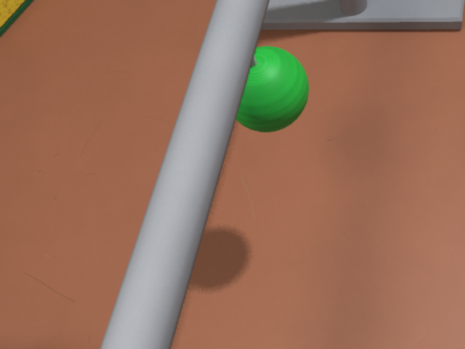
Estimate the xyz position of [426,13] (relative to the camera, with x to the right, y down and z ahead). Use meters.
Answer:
(0.143, -0.118, 0.453)

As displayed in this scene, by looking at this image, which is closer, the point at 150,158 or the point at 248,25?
the point at 248,25

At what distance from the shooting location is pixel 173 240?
0.641ft

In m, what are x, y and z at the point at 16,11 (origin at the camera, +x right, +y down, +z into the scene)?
(-0.210, -0.158, 0.599)

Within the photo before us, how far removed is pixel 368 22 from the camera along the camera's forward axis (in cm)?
46.6

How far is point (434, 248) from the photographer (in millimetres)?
377

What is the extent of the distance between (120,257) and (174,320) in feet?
0.830

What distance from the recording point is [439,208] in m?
0.389

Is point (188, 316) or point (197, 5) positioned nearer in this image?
point (188, 316)

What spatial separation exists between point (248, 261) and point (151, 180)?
10.4cm

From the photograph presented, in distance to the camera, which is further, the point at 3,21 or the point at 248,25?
the point at 3,21

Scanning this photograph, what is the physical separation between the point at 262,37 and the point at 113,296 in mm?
236

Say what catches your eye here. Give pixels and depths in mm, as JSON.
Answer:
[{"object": "ball", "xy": [273, 91], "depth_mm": 268}]

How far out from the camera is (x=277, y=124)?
0.915 ft

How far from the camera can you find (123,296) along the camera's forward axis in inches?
7.48

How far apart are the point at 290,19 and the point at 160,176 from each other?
0.312 metres

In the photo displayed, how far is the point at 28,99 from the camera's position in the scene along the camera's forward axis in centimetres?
54.2

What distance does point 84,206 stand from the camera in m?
0.467
